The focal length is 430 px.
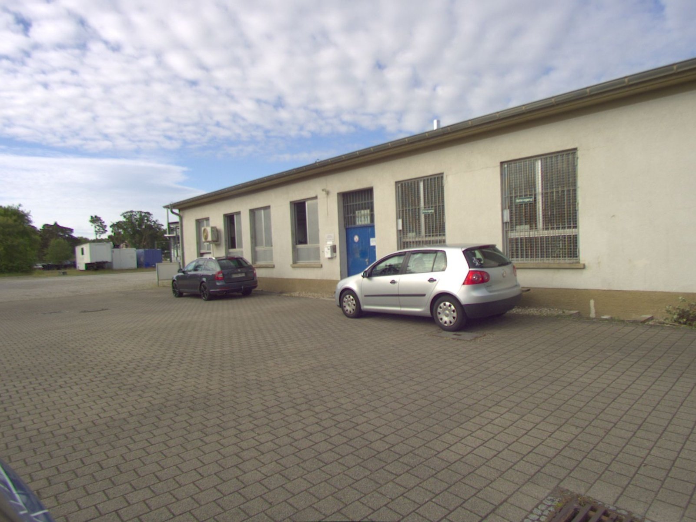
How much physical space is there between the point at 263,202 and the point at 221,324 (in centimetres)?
856

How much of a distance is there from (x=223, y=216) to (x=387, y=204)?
10.0 metres

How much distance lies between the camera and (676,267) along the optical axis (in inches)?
293

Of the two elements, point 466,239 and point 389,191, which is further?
point 389,191

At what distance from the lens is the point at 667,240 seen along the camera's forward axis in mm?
7522

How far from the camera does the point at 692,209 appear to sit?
7240mm

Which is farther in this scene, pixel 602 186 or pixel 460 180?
pixel 460 180

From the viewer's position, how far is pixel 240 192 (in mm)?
18078

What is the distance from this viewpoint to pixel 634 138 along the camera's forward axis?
7.81 meters

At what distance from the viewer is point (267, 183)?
16.0 metres

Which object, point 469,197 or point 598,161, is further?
point 469,197

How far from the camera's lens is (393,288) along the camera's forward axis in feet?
27.9

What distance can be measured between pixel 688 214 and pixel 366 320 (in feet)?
19.6

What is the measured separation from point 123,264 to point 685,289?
6450 centimetres

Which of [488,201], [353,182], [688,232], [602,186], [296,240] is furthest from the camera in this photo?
[296,240]

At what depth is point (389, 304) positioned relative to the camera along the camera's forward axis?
862cm

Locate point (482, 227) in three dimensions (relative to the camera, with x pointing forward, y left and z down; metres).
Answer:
(10.09, -3.12, -0.76)

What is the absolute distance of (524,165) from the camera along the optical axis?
9.35 m

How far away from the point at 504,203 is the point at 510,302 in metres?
3.06

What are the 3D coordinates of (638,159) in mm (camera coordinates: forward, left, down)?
(7781, -5217, -1768)

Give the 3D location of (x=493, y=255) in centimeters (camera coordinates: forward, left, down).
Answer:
(824, -277, -10)

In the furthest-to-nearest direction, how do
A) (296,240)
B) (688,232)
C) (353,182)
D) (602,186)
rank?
1. (296,240)
2. (353,182)
3. (602,186)
4. (688,232)

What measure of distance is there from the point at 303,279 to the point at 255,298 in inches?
70.1
